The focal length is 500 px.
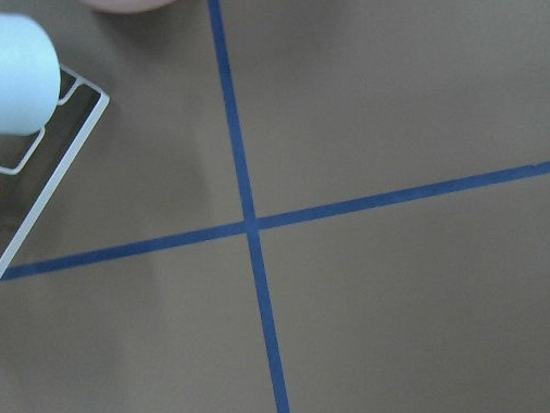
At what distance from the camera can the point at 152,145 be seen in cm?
42.6

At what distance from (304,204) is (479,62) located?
0.189 meters

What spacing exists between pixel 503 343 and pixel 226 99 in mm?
300

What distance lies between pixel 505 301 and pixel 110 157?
0.344m

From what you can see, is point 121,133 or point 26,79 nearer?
point 26,79

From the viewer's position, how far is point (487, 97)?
1.361 feet

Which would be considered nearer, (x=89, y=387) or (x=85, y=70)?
(x=89, y=387)

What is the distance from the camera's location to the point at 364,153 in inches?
16.36

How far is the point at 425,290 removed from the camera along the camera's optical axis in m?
0.401

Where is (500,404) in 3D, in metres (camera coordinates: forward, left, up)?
(0.388, -0.177, -0.155)

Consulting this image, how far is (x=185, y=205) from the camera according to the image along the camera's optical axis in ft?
1.376

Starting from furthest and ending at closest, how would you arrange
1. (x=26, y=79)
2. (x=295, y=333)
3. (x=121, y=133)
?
(x=121, y=133) → (x=295, y=333) → (x=26, y=79)

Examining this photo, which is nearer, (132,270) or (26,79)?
(26,79)

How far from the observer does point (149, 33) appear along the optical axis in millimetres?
436

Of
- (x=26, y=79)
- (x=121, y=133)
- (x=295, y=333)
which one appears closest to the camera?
(x=26, y=79)

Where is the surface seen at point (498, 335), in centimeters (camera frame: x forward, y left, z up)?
(39.4, -17.7, -10.2)

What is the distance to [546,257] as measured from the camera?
39.8 centimetres

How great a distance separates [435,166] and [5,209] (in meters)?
0.357

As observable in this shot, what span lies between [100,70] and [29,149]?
89 millimetres

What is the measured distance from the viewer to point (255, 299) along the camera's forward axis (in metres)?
0.408

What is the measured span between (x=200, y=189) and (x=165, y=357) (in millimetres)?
138

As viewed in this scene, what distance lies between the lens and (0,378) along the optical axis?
16.22 inches

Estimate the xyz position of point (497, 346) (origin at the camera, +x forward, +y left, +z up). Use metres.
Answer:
(0.393, -0.176, -0.111)
